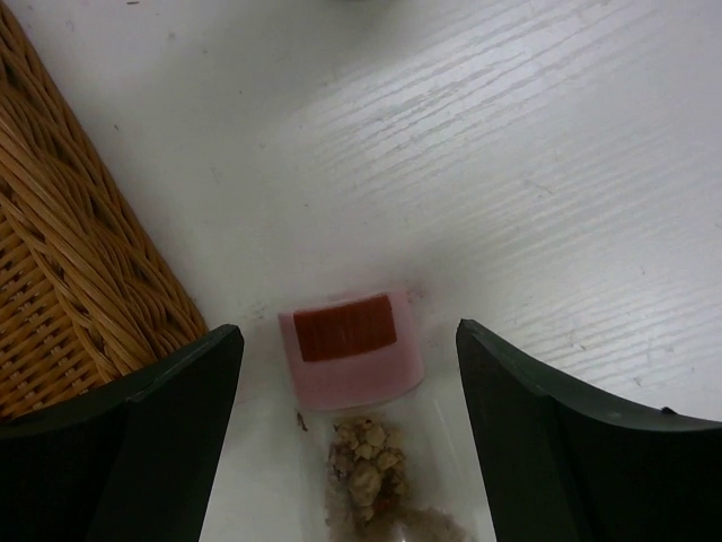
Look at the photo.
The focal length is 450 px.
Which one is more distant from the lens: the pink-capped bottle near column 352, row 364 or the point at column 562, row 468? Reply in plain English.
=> My answer is the pink-capped bottle near column 352, row 364.
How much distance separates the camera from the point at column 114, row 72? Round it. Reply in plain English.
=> Around 0.18 meters.
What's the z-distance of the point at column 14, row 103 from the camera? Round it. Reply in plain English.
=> The camera is 0.15 meters from the point at column 14, row 103.
